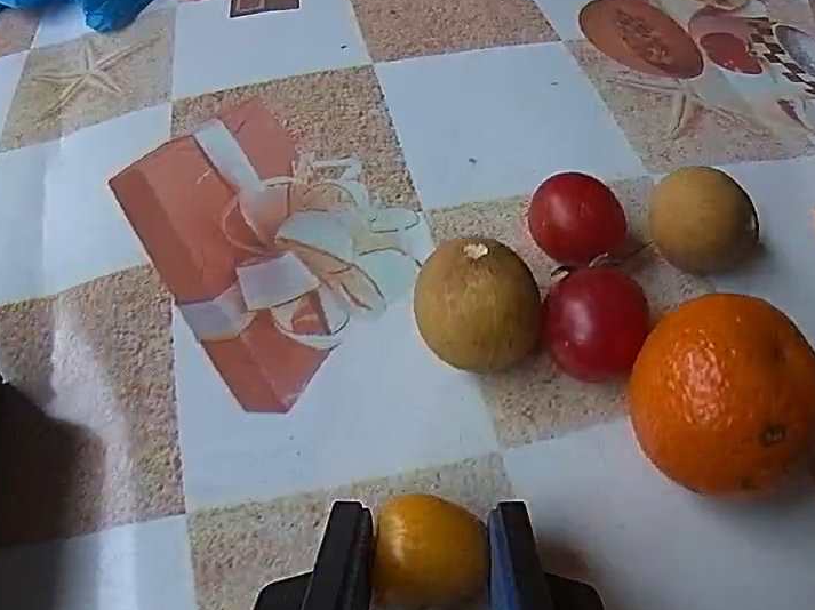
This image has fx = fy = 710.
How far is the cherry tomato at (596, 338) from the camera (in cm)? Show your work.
Actual size ≈ 2.3 cm
Edges: (596, 267), (596, 380)
Size in pixels = 380 - 267 = 113 px
Depth = focal length · actual size / size in pixels = 710 · 2.3 / 113 = 14.5 cm
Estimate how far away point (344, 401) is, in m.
0.14
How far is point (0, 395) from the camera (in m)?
0.14
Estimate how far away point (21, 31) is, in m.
0.23
